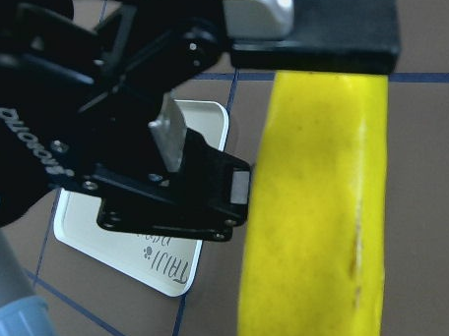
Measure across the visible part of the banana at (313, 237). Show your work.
Actual span ≈ 4.2 cm
Edge pixels: (246, 235), (382, 241)
Apparent span = √((382 - 246)² + (241 - 235)²) = 136 px
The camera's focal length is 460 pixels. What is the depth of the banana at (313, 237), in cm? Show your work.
Depth = focal length × actual span / apparent span = 460 × 4.2 / 136 = 14.2 cm
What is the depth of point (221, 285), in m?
0.566
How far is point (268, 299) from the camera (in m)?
0.138
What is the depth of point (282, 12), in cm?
11.3
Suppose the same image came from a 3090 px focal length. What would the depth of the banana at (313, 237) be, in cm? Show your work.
Depth = focal length × actual span / apparent span = 3090 × 4.2 / 136 = 95.4 cm
